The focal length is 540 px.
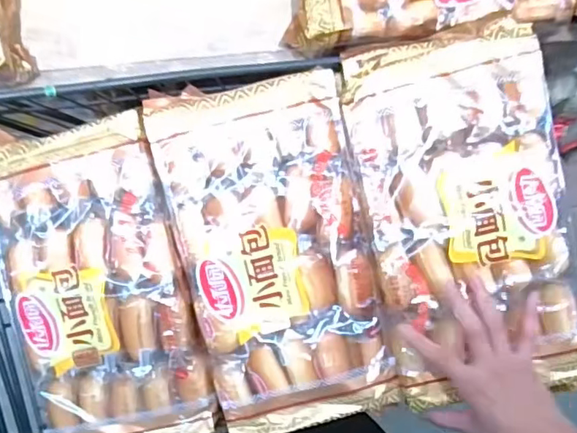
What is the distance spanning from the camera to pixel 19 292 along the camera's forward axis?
0.544 meters

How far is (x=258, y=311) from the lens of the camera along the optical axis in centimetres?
53.5

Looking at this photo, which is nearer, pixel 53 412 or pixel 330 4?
pixel 53 412

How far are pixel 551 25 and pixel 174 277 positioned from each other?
1.896ft

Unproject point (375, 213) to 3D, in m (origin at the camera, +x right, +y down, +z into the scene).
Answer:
(0.084, 0.001, 0.548)

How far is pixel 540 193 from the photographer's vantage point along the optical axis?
0.543 m

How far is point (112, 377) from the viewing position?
21.30 inches

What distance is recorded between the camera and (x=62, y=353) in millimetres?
536

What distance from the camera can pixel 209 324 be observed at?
530 millimetres

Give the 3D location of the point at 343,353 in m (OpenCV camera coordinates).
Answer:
(0.058, 0.147, 0.557)

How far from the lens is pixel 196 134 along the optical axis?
54.1cm

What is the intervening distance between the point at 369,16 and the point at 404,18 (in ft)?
0.131

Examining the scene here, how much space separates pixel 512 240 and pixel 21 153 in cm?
49.3

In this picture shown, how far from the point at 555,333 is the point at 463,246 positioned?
128 millimetres

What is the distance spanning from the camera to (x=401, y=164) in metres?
0.553

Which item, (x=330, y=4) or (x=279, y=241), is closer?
(x=279, y=241)

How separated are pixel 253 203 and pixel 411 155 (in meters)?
0.161

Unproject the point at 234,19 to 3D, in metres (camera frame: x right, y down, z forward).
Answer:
(-0.077, -0.258, 0.785)

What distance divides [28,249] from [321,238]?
0.307 m

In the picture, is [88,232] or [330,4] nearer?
[88,232]

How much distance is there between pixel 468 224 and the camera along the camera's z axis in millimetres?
540
